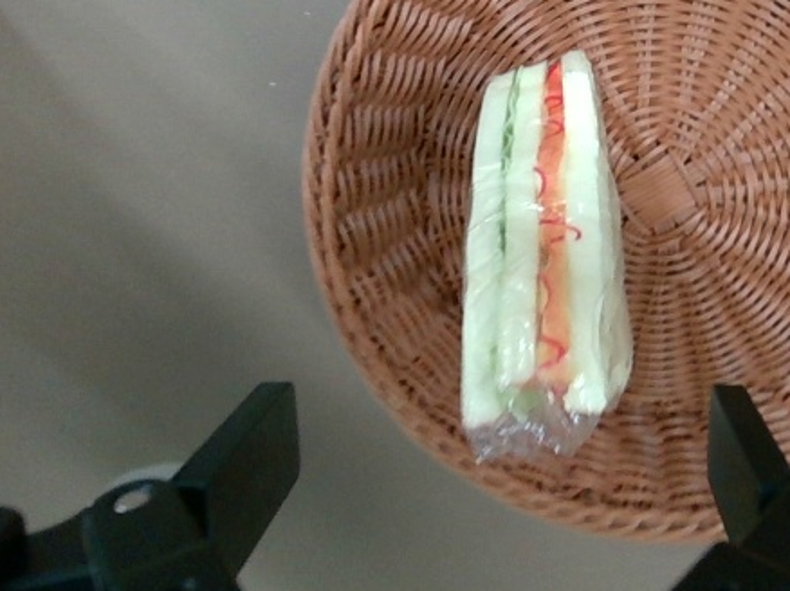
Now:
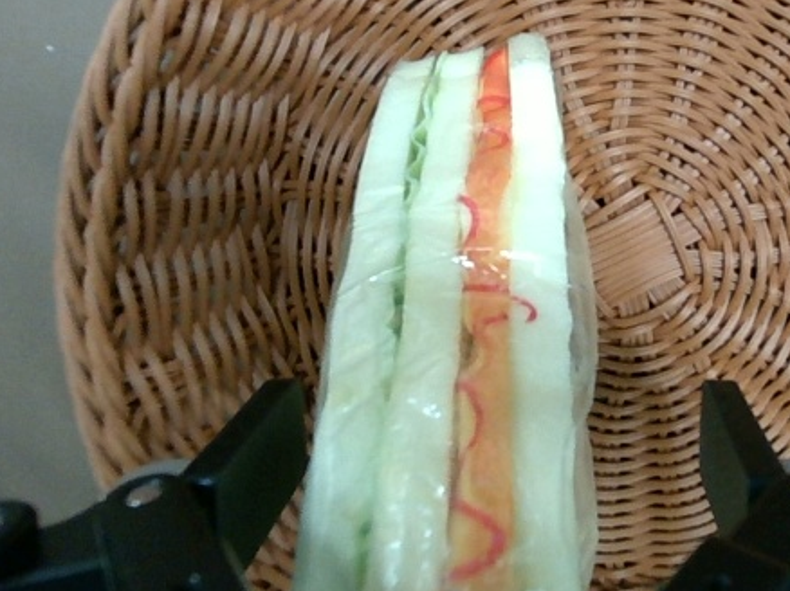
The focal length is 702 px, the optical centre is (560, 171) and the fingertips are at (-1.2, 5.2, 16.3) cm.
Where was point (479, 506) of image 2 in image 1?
[551, 336]
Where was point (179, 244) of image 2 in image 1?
[369, 204]
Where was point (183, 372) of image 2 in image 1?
[380, 282]
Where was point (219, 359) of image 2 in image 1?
[399, 274]
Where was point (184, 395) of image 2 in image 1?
[383, 296]
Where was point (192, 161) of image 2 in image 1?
[372, 153]
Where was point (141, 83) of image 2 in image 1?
[341, 111]
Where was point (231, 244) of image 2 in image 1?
[398, 202]
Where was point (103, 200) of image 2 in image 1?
[328, 183]
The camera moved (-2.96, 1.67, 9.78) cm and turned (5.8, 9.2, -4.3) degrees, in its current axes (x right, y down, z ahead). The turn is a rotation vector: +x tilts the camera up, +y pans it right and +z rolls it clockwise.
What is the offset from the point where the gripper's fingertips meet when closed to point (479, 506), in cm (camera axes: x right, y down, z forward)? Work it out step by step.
In image 1: (551, 336)
Lens distortion: small
Without the rotation = (551, 336) rotated by (-5.8, -9.2, 4.3) degrees = (419, 411)
Shift in y = 411 - 506 = -95 px
Pixels from centre = 411 - 171 = 240 px
Depth = (focal length * move down - pixels from centre * move ahead) / shift = (702 * 1.67 - 240 * 9.78) / (-95) = (1172.34 - 2347.2) / (-95) = -1174.86 / (-95) = 12.4 cm
Right of the camera = (x - centre x) * depth / focal length = (479 - 560) * 12.4 / 702 = -1.4 cm
Down from the camera = (y - centre y) * depth / focal length = (506 - 171) * 12.4 / 702 = 5.9 cm
From the fingertips = (right, down, depth) - fingertips = (-1.4, 5.9, 12.4) - (-1.2, 5.2, 16.3) = (-0.2, 0.7, -3.9) cm
Between the fingers? maybe
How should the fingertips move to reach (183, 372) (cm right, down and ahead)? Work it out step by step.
In image 1: (380, 282)
Lens distortion: small
Without the rotation = (380, 282) rotated by (-5.8, -9.2, 4.3) degrees = (237, 346)
Shift in x = 237 - 183 = 54 px
Pixels from centre = 237 - 560 = -323 px
Depth = (focal length * move right - pixels from centre * move ahead) / shift = (702 * (-2.96) - (-323) * 9.78) / 54 = (-2077.92 - (-3158.94)) / 54 = 1081.02 / 54 = 20.0 cm
Right of the camera: about -10.9 cm
Down from the camera: about 5.8 cm
From the fingertips = (right, down, depth) - fingertips = (-10.9, 5.8, 20.0) - (-1.2, 5.2, 16.3) = (-9.7, 0.6, 3.7) cm
Between the fingers? no
